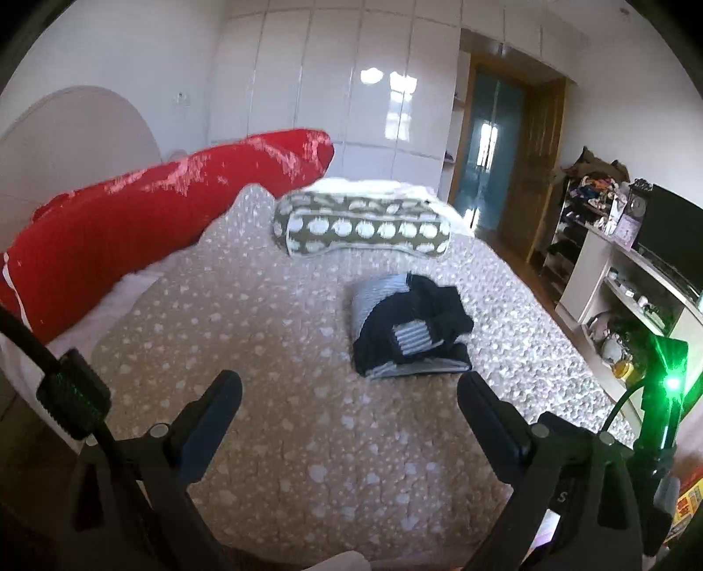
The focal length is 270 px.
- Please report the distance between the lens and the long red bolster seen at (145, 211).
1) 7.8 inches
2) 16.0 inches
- 2
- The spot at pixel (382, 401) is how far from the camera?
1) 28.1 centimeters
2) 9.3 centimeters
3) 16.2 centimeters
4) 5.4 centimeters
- 1
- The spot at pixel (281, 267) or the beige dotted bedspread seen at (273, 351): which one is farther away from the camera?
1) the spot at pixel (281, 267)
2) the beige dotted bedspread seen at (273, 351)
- 1
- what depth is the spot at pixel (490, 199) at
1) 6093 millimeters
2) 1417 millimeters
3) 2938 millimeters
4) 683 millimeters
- 3
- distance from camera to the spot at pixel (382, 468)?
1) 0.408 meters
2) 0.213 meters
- 2
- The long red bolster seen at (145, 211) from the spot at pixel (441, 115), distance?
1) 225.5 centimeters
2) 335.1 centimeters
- 1
